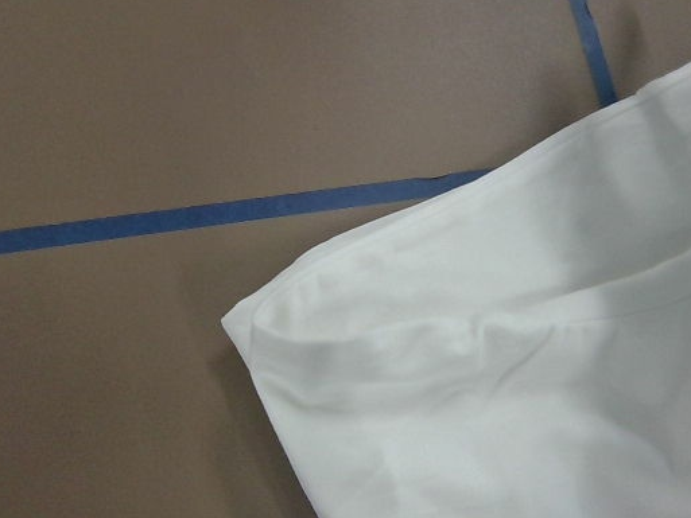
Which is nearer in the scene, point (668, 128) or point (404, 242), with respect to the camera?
point (404, 242)

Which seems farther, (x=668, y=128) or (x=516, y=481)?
(x=668, y=128)

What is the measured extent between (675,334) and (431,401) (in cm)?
11.3

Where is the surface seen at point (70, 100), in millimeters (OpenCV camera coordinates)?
(-124, -72, 285)

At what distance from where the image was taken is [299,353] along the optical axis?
247 millimetres

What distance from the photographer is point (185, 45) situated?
296 mm

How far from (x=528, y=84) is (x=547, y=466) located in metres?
0.179

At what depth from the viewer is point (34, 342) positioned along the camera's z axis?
0.259 metres

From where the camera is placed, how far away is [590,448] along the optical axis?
259 mm

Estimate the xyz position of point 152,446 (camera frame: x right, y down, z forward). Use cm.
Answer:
(-7.8, 7.6, 25.4)

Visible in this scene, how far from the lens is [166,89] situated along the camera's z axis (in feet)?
0.951

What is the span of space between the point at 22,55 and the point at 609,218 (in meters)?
0.276

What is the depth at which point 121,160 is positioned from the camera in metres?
0.280

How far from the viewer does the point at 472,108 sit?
301 mm

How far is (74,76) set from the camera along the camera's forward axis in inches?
11.32

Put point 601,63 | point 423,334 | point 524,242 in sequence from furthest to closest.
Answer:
point 601,63 → point 524,242 → point 423,334

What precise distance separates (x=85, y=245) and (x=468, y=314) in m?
0.165

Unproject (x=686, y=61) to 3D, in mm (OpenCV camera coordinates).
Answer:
(174, -101, 318)

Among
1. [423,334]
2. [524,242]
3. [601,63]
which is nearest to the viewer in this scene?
[423,334]

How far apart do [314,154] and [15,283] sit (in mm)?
139

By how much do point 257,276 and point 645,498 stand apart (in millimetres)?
187

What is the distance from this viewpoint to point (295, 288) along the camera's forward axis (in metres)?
0.253

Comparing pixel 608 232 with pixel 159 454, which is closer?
pixel 159 454
